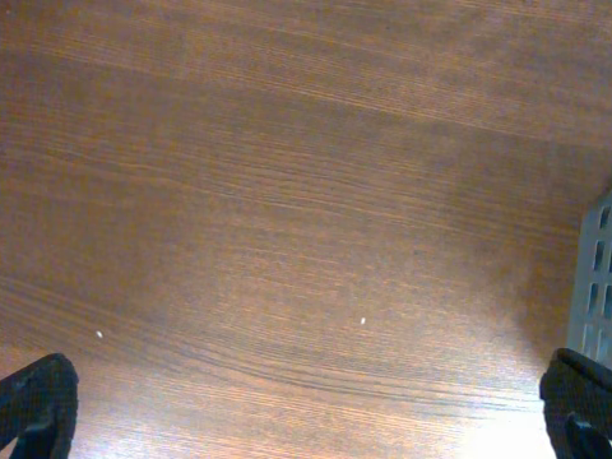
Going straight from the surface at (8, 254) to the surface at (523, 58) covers 527 millimeters.
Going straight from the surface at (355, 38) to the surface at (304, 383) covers 330 millimeters.
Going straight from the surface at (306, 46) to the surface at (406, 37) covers 96 millimeters.
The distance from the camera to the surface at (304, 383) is 384 millimeters.
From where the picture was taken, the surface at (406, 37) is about 393 millimeters away.
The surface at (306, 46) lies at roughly 399 millimeters from the camera.
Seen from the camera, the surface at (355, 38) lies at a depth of 396 millimeters.
